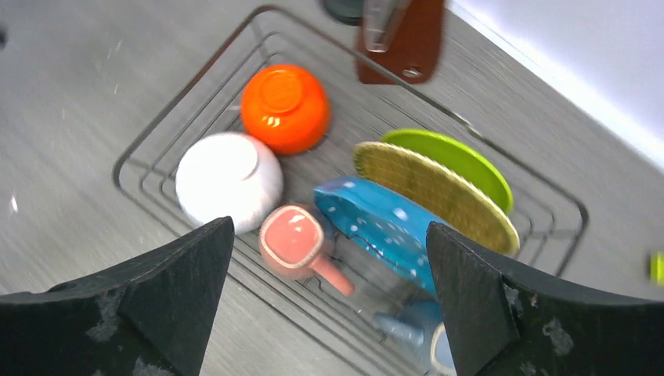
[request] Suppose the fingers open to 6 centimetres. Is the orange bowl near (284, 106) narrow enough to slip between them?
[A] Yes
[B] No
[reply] B
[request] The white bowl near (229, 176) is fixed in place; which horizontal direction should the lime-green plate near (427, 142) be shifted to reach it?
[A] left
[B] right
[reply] A
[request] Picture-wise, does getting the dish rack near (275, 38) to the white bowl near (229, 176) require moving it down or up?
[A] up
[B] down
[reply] B
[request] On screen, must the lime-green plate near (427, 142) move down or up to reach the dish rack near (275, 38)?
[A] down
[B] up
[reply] B
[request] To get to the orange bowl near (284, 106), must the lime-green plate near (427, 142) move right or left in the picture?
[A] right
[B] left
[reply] B
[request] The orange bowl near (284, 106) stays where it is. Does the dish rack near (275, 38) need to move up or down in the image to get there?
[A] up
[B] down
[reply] B
